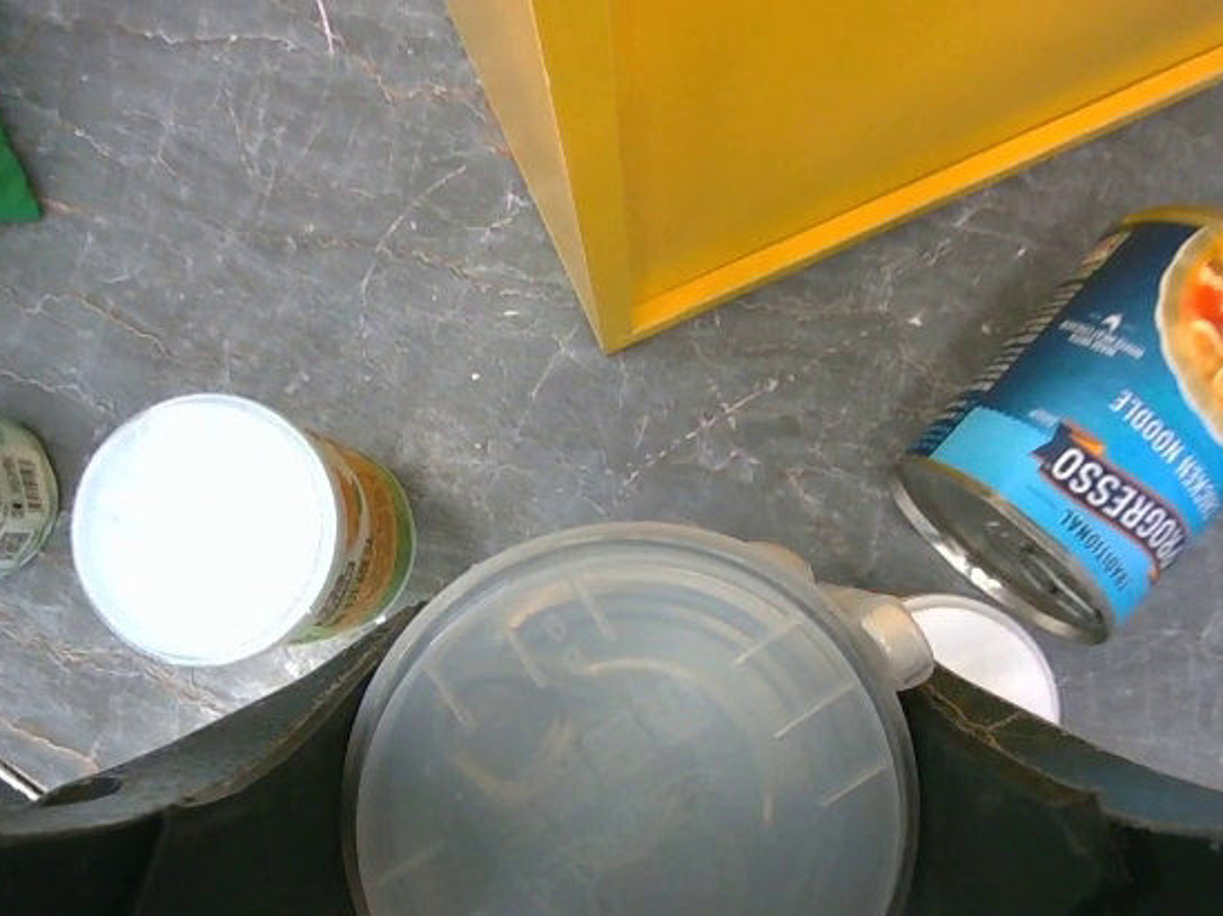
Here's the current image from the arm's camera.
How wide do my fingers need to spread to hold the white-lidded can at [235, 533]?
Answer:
Somewhere near 9.9cm.
